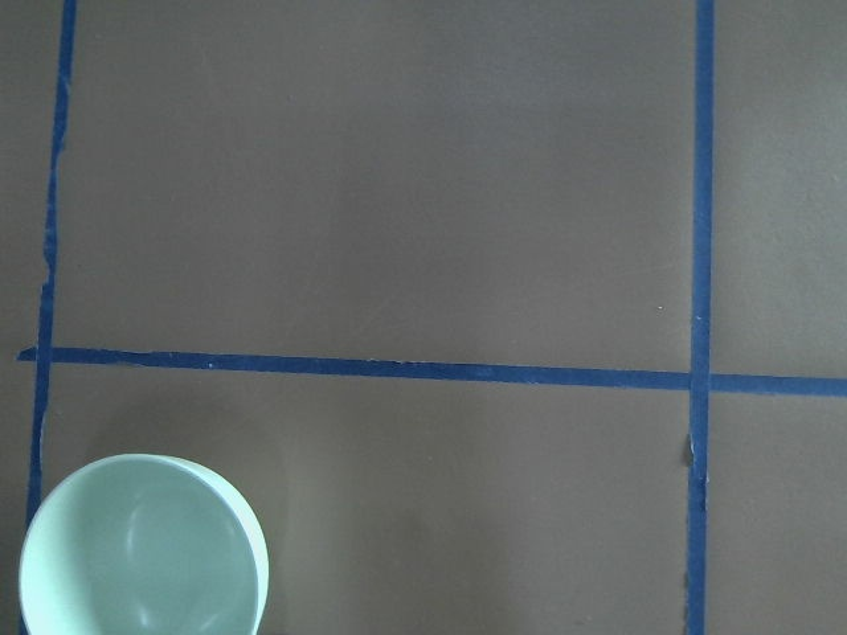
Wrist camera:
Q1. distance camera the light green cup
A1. roughly 14.8 in

